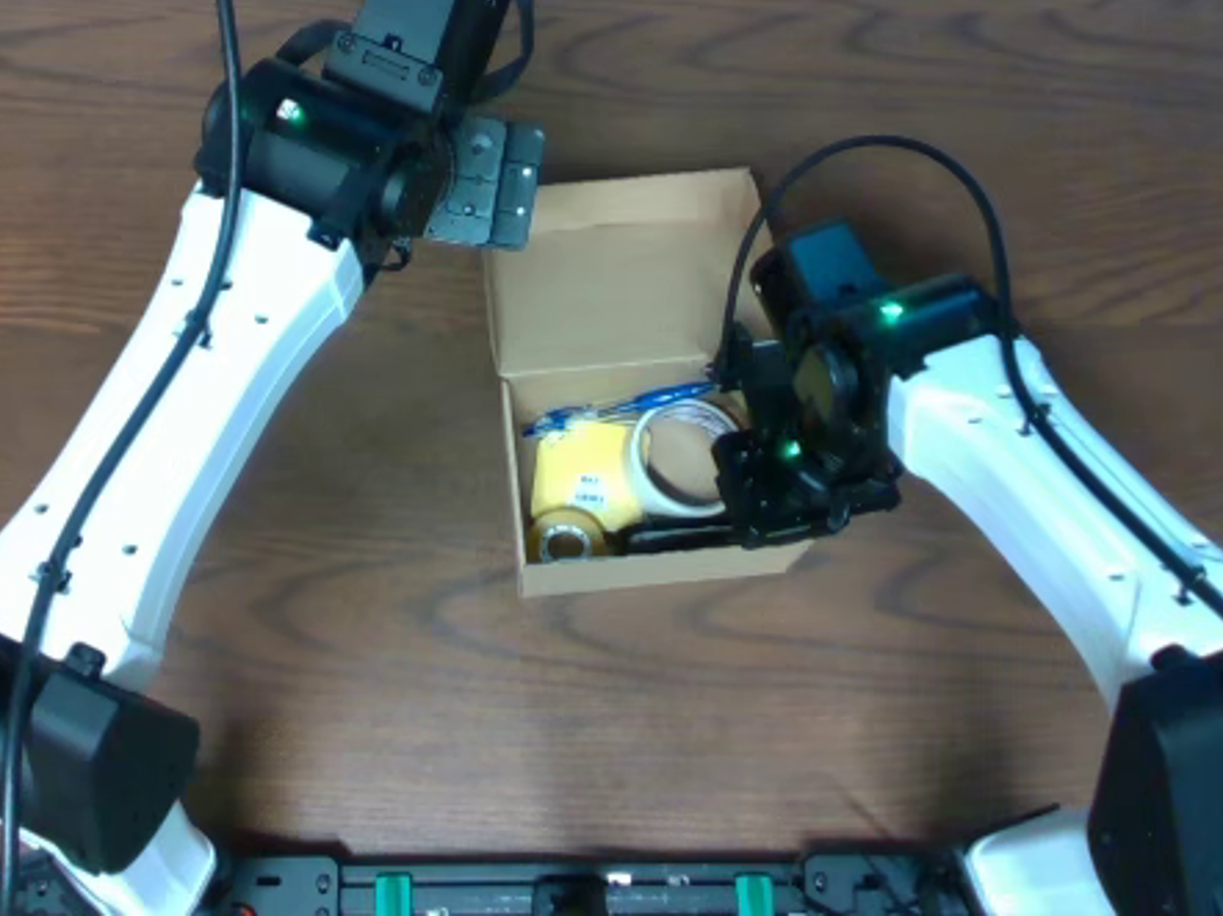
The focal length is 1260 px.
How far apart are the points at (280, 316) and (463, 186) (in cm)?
22.2
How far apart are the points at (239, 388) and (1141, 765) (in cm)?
33.7
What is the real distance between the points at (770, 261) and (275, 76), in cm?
31.5
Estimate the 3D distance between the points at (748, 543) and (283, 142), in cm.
38.7
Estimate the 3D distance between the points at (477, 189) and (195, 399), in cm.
25.5
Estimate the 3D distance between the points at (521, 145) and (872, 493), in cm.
29.2
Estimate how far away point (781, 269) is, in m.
0.686
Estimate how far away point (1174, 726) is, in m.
0.412
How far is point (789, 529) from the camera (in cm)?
72.6
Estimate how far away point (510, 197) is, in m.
0.672
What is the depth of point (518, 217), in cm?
67.4
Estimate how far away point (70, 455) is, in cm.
43.6
